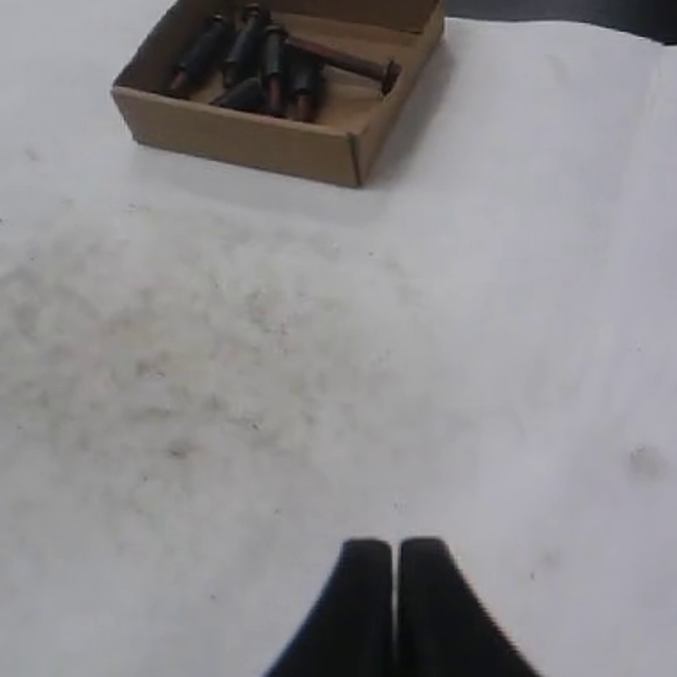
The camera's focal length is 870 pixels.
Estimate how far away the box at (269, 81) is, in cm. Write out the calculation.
True size ≈ 18.0 cm
Opposite edges: (114, 81), (418, 81)
Apparent size = 418 - 114 = 304 px
Distance from the camera = focal length * true size / apparent size = 870 * 18.0 / 304 = 51.5 cm
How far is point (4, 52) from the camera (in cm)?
59.5
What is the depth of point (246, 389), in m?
0.421
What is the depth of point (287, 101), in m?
0.536
